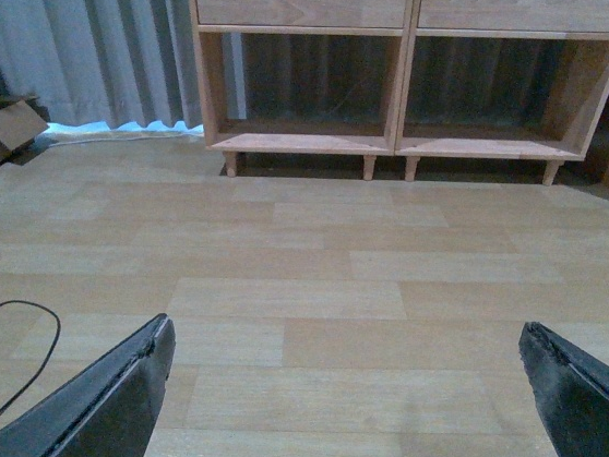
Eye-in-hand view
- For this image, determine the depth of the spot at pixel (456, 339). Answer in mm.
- Around 811 millimeters.
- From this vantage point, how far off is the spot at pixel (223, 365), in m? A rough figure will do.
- Close to 0.75 meters.
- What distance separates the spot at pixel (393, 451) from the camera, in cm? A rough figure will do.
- Roughly 62 centimeters.
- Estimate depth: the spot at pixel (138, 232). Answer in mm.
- Maybe 1133 millimeters.
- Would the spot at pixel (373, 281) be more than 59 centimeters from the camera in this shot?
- Yes
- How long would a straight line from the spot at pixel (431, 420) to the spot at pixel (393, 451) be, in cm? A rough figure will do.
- Estimated: 8 centimeters.
